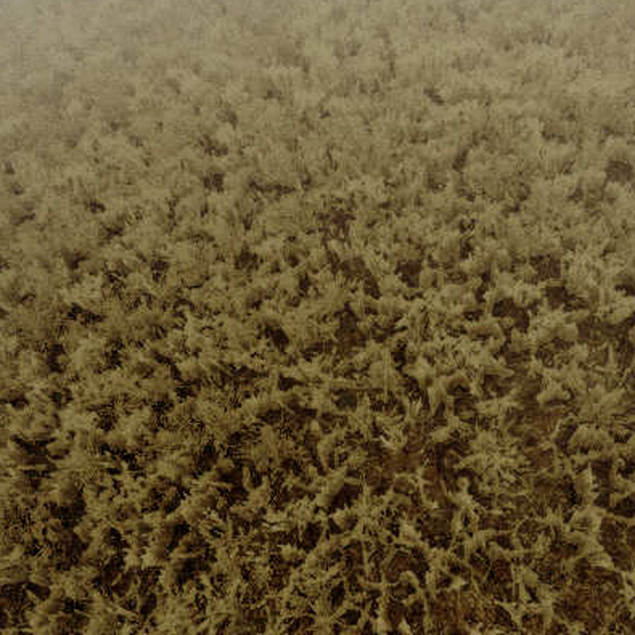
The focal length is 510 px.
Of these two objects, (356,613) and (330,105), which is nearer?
(356,613)

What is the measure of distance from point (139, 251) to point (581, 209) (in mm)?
5529

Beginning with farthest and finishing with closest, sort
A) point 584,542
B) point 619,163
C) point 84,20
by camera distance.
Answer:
1. point 84,20
2. point 619,163
3. point 584,542

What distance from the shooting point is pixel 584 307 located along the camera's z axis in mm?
5312

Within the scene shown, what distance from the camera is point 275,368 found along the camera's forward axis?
5.50 meters

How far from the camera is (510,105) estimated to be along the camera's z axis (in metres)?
6.55

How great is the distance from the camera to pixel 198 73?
9535 millimetres

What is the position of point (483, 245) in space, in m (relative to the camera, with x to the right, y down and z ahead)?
(1.80, -0.80, 5.63)

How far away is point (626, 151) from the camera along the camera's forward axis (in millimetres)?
6090

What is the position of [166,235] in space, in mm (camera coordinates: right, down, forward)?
(-2022, -1108, 6794)

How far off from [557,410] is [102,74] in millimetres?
9762

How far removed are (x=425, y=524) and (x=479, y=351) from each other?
5.51 feet

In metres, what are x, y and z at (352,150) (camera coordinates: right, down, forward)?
(0.50, -2.37, 7.18)

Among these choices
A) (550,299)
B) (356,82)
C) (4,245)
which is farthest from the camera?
(356,82)

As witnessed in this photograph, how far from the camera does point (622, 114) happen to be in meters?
6.24

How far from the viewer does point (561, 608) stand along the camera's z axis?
4015mm

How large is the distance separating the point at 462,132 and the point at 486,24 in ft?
8.22

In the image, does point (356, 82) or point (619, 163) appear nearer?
point (619, 163)

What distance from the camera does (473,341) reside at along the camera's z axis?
5.25m

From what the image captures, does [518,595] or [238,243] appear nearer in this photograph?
[518,595]

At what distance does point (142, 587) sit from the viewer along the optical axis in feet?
15.5

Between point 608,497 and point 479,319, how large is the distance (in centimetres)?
198

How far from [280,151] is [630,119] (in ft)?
13.8
